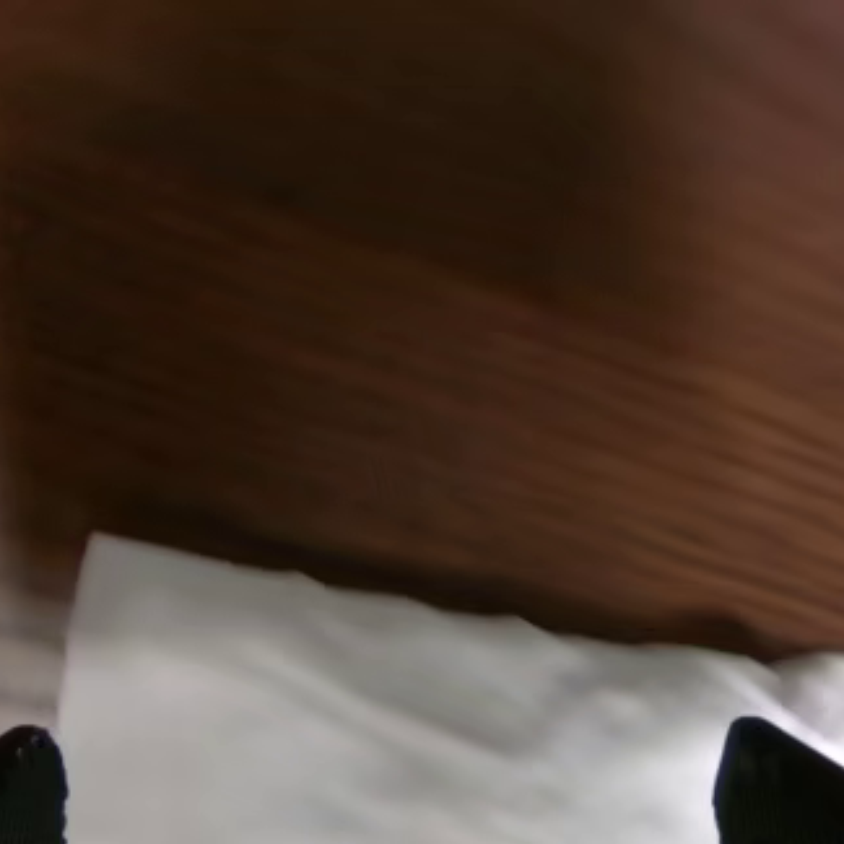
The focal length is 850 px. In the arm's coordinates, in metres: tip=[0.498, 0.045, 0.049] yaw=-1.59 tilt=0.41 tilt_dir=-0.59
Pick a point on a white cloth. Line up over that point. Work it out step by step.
White cloth: pixel (370, 764)
Going straight down, the gripper lands at: (292, 622)
Offset right in the image ≈ 0.015 m
Offset up in the image ≈ -0.029 m
Image right, in the arm's axes = (cos(yaw), sin(yaw)) = (cos(-1.59), sin(-1.59)) = (-0.019, -1.000)
Image up, in the arm's axes = (-sin(yaw), cos(yaw)) = (1.000, -0.019)
Move = offset right * image right + offset up * image up = 0.015 * (-0.019, -1.000) + (-0.029) * (1.000, -0.019) = (-0.029, -0.014) m
Target = tip + move = (0.498, 0.045) + (-0.029, -0.014) = (0.469, 0.031) m
Length of the move = sqrt((-0.029)^2 + (-0.014)^2) = 0.032 m
Lined up before the move (within 0.02 m)? 0.032 >= 0.02, so no
